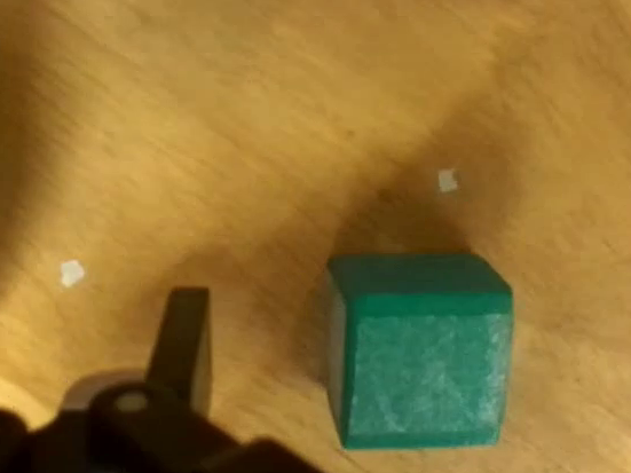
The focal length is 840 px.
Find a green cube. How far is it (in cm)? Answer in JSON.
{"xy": [422, 304], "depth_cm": 15.9}
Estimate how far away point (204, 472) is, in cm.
9.2
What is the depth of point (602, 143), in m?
0.177
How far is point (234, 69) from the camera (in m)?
0.166
